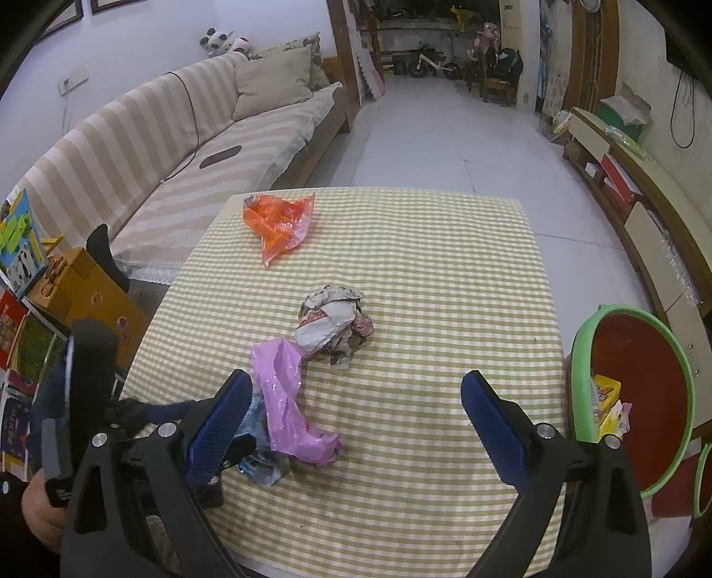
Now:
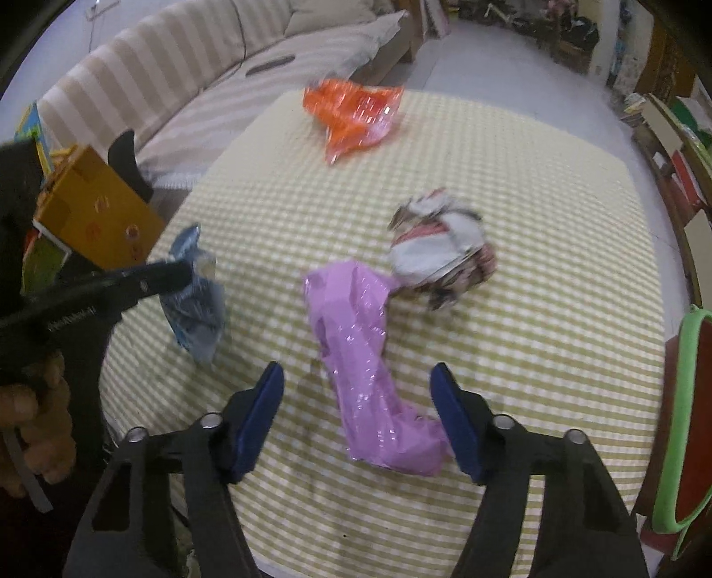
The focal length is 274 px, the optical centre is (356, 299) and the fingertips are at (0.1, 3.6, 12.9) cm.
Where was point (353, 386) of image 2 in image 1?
[277, 412]
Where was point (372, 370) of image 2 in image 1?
[284, 402]
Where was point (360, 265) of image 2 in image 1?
[286, 341]
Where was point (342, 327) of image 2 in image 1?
[268, 380]
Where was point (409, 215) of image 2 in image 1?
[307, 308]
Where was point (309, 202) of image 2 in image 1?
[253, 299]
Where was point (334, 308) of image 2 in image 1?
[265, 369]
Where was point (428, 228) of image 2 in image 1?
[316, 315]
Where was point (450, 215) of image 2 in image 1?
[328, 305]
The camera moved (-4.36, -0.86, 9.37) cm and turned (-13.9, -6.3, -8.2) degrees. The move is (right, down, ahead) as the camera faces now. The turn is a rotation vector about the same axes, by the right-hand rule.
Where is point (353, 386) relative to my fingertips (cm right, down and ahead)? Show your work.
Match in image 1: (277, 412)
Lens distortion: too large to triangulate
Depth by eye ≈ 11.2 cm
Right of the camera = (x − centre x) × depth ÷ focal length = (353 − 356) × 11.2 ÷ 274 = -0.1 cm
Down from the camera = (y − centre y) × depth ÷ focal length = (386 − 299) × 11.2 ÷ 274 = 3.6 cm
From the fingertips = (right, down, depth) − fingertips = (-0.1, 3.6, 11.2) − (0.1, 3.6, 12.9) = (-0.2, 0.0, -1.7) cm
Would the fingertips close on that exact spot? yes
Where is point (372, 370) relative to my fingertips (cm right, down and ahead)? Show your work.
Match in image 1: (284, 402)
Lens distortion: too large to triangulate
Depth by eye ≈ 11.4 cm
Right of the camera = (x − centre x) × depth ÷ focal length = (372 − 356) × 11.4 ÷ 274 = 0.7 cm
Down from the camera = (y − centre y) × depth ÷ focal length = (370 − 299) × 11.4 ÷ 274 = 3.0 cm
From the fingertips = (right, down, depth) − fingertips = (0.7, 3.0, 11.4) − (0.1, 3.6, 12.9) = (0.6, -0.6, -1.5) cm
Would the fingertips close on that exact spot? yes
